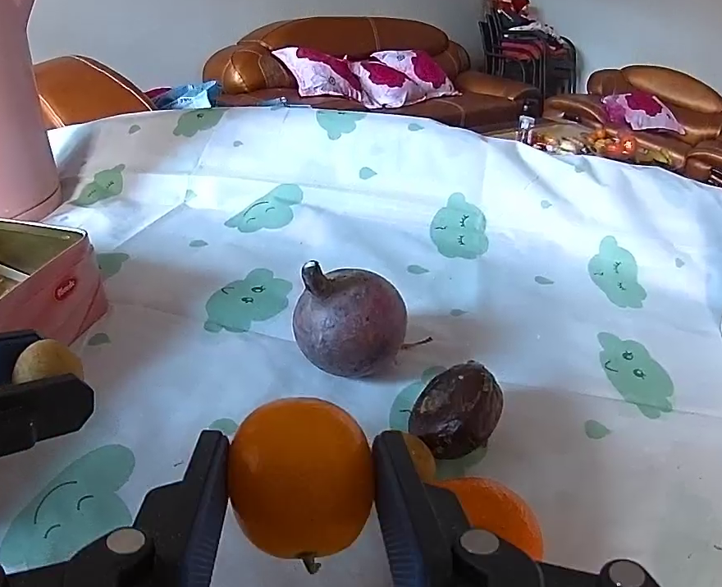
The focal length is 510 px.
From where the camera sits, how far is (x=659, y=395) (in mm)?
227

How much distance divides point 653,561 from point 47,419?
214mm

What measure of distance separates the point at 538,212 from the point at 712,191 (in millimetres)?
172

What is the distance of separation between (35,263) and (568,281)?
1.171ft

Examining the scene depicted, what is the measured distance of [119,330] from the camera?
9.92 inches

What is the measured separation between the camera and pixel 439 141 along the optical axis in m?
0.393

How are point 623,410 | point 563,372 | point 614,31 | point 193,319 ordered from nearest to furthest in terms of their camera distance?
point 623,410 < point 563,372 < point 193,319 < point 614,31

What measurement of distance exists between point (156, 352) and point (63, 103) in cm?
126.7

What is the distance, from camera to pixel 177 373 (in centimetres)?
22.7

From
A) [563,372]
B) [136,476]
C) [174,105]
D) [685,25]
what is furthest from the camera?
[685,25]

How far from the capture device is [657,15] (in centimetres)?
303.0

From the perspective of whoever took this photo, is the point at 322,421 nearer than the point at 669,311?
Yes

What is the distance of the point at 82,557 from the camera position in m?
0.065

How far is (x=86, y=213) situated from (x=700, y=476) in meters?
0.461

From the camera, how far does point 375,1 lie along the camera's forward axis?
3160 millimetres

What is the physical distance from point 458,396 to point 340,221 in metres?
0.216

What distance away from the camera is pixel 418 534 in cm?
8.1

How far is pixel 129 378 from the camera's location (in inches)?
8.69

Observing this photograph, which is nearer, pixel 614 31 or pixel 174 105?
pixel 174 105

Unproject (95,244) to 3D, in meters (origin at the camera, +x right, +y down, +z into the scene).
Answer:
(-0.194, -0.038, 0.333)

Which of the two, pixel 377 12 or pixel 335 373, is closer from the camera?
pixel 335 373

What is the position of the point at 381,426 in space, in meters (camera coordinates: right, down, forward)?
(0.009, 0.056, 0.208)

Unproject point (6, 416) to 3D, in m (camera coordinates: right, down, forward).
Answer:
(-0.092, 0.032, 0.105)
